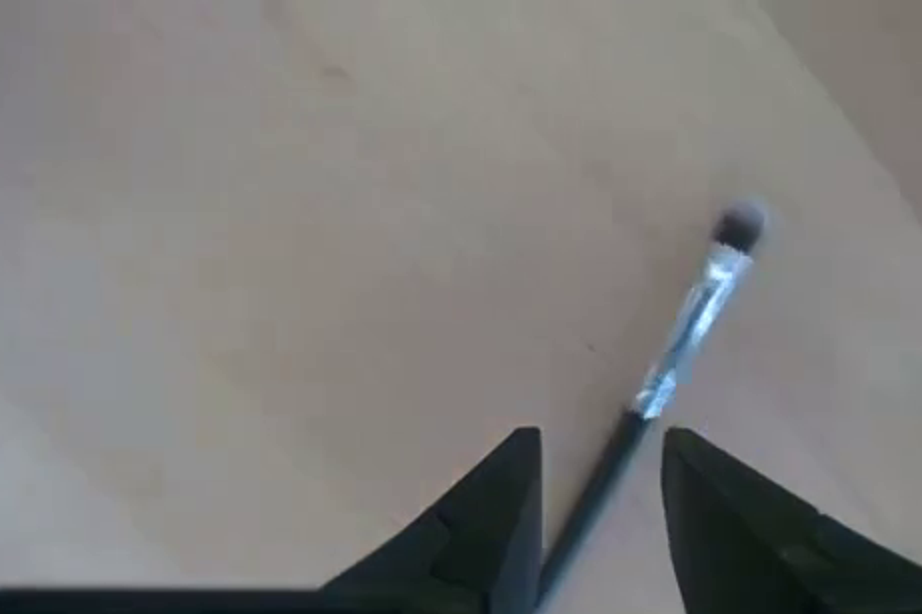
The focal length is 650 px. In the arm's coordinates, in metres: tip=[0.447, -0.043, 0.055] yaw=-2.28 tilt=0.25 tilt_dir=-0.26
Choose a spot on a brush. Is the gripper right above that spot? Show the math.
Brush: pixel (679, 371)
Going straight down, the gripper lands at: (615, 410)
Offset right in the image: about 0.015 m
Offset up in the image: about 0.010 m
Image right, in the arm's axes = (cos(yaw), sin(yaw)) = (cos(-2.28), sin(-2.28)) = (-0.651, -0.759)
Image up, in the arm's axes = (-sin(yaw), cos(yaw)) = (0.759, -0.651)
Move = offset right * image right + offset up * image up = 0.015 * (-0.651, -0.759) + 0.010 * (0.759, -0.651) = (-0.002, -0.018) m
Goal = tip + move = (0.447, -0.043) + (-0.002, -0.018) = (0.445, -0.061) m
Distance to move = sqrt((-0.002)^2 + (-0.018)^2) = 0.018 m
Lined up (within 0.02 m)? 0.018 < 0.02, so yes
